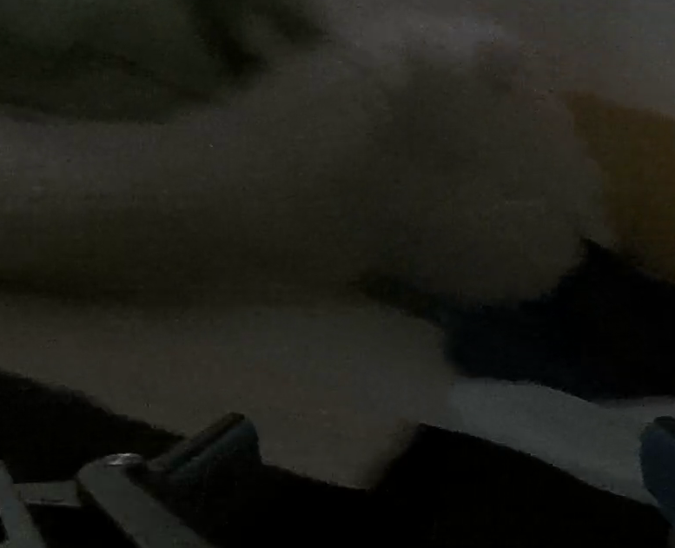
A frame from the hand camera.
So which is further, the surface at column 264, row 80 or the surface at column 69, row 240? surface at column 264, row 80
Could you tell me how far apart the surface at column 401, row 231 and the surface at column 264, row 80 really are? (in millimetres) 241
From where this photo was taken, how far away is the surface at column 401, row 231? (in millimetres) 751
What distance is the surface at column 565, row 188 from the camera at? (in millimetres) 806
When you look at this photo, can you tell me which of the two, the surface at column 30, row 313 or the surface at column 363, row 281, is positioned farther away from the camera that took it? surface at column 363, row 281
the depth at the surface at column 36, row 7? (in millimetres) 554
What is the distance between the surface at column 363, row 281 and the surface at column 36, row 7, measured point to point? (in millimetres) 469
